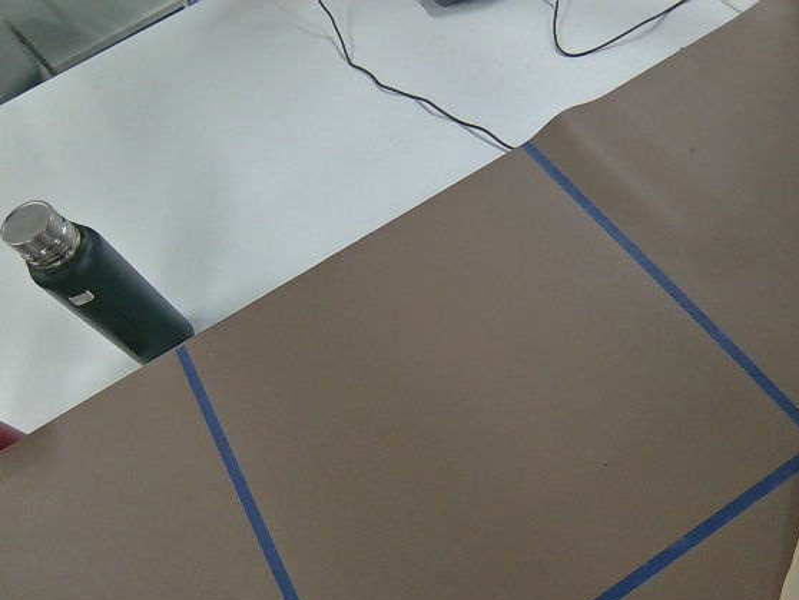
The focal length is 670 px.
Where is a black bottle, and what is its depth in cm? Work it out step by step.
Location: (102, 295)
Edges: (68, 309), (120, 255)
Apparent size = sqrt((120 - 68)**2 + (309 - 255)**2) = 75 px
True size ~ 6.8 cm
Distance from the camera = focal length * true size / apparent size = 670 * 6.8 / 75 = 60.7 cm
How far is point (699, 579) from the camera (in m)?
0.473
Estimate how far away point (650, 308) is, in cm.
57.8
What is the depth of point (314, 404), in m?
0.585
